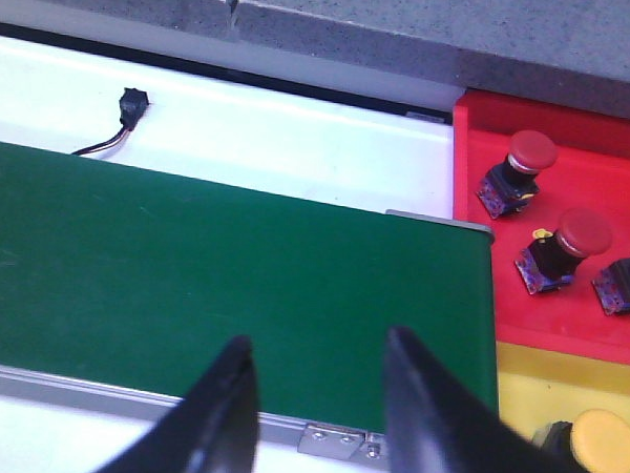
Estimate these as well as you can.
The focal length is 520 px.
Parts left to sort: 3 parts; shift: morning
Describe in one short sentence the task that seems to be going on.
Round-topped parts seem to be getting sorted into trays by colour.
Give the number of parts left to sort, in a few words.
3 parts
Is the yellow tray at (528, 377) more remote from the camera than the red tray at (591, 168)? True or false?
false
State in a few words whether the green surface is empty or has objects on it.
empty
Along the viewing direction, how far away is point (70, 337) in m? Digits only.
0.294
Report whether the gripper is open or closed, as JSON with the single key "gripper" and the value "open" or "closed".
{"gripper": "open"}
